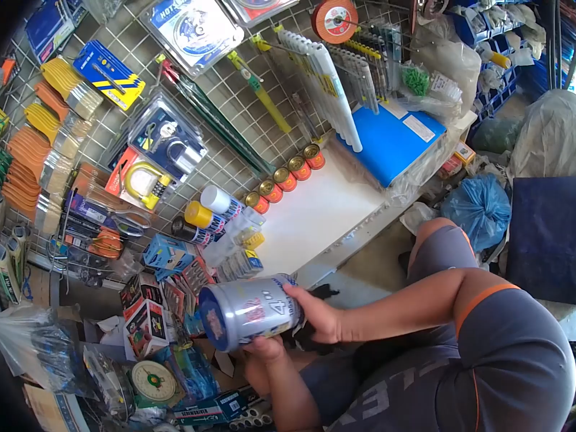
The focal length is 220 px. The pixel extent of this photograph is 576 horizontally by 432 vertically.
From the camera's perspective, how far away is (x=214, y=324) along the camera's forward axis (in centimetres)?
31.2

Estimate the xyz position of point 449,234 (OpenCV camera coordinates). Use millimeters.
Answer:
(313, 39, 349)

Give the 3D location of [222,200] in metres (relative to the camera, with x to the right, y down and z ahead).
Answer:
(-0.177, -0.040, 0.579)

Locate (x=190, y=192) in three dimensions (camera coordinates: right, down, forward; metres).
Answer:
(-0.300, -0.069, 0.633)

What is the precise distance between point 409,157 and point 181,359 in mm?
899

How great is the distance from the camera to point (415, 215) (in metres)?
0.641

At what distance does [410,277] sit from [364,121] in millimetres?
445

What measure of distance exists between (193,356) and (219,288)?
45.6cm

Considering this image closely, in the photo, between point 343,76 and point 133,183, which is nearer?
point 133,183

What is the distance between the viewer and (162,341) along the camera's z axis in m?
0.519

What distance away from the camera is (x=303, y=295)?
1.174 ft

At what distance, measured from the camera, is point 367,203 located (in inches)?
23.71

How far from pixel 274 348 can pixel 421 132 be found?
0.657 metres

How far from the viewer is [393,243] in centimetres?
85.5

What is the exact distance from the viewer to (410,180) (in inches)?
21.19

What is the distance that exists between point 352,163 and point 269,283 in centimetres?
44.1

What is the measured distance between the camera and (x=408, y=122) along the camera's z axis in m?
0.539

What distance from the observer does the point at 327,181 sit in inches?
26.62

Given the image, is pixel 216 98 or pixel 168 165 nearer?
pixel 168 165

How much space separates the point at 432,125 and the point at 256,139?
52.4cm
